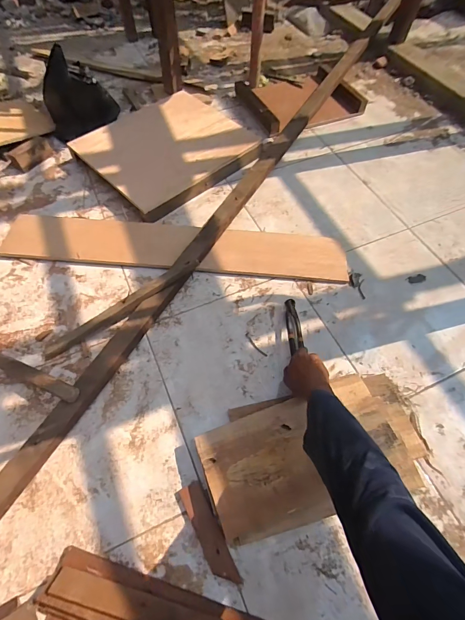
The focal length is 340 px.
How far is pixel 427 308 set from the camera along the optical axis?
848mm

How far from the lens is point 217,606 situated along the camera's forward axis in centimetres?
54.2

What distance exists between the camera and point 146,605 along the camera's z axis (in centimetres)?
52.6

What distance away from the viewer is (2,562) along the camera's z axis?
1.904 feet

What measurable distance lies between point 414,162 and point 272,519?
115.7cm

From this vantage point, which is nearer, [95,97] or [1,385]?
[1,385]

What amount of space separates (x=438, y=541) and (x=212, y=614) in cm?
40.1

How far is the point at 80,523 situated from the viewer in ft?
2.001

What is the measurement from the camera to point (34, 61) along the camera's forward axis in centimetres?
149.0

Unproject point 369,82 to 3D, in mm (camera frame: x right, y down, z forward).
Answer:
(587, -976, 1458)

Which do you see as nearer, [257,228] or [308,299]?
[308,299]

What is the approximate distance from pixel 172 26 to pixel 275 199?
71.1 cm

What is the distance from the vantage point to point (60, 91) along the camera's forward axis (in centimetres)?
107.3

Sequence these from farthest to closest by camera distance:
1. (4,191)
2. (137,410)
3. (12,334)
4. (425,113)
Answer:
(425,113) → (4,191) → (12,334) → (137,410)

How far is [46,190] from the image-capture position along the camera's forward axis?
41.87 inches

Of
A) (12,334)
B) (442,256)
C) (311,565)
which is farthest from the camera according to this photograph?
(442,256)

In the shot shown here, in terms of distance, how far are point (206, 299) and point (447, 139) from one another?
112.0cm

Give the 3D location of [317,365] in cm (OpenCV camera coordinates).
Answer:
(16.6, 10.8, 66.6)

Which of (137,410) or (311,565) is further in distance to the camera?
(137,410)

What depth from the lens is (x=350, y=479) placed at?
39.3 cm

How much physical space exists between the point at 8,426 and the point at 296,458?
57.8 centimetres

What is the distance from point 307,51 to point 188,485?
184.8 centimetres

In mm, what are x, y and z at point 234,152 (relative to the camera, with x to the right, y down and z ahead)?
(6, -502, 1088)
